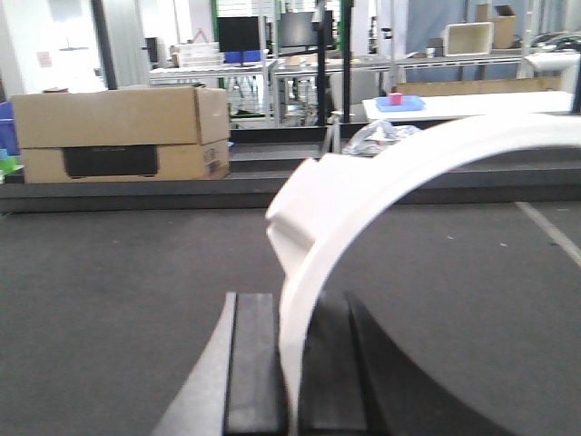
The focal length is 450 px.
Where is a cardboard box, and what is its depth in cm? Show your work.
Position in the image: (178, 161)
Opposite edges: (124, 147), (126, 180)
Apparent size = √((126 − 124)² + (180 − 147)²) = 33 px
True size ≈ 8.1 cm
Depth = focal length × true size / apparent size = 450 × 8.1 / 33 = 110.5 cm
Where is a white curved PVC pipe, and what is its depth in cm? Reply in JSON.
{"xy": [336, 194], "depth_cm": 9.1}
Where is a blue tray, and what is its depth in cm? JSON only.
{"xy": [412, 102], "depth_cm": 215.0}
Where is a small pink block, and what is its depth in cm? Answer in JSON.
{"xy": [394, 97], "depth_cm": 214.9}
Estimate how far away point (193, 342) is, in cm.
63.6
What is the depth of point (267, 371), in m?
0.083
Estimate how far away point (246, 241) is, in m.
0.912
